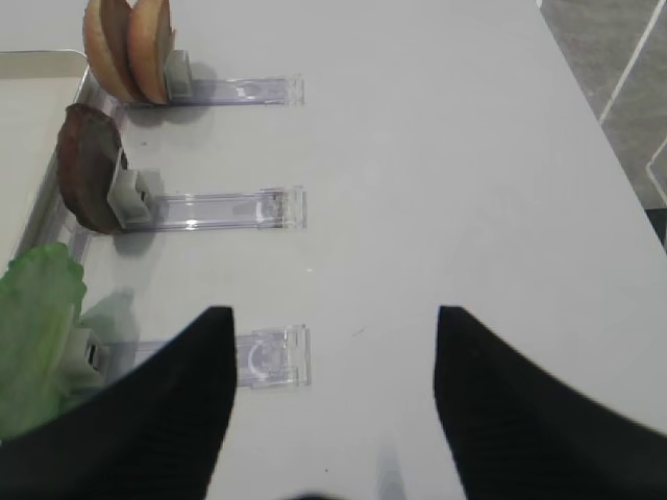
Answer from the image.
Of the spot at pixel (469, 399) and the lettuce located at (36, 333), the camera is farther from the lettuce located at (36, 333).
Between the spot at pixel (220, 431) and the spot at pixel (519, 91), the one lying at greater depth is the spot at pixel (519, 91).
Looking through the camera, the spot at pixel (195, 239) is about 390 mm away.
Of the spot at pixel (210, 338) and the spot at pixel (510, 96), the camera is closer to the spot at pixel (210, 338).
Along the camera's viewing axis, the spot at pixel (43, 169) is 431 mm out.
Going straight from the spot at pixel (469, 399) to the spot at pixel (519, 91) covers 463 mm.
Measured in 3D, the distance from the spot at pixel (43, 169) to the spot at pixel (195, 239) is 156 mm.
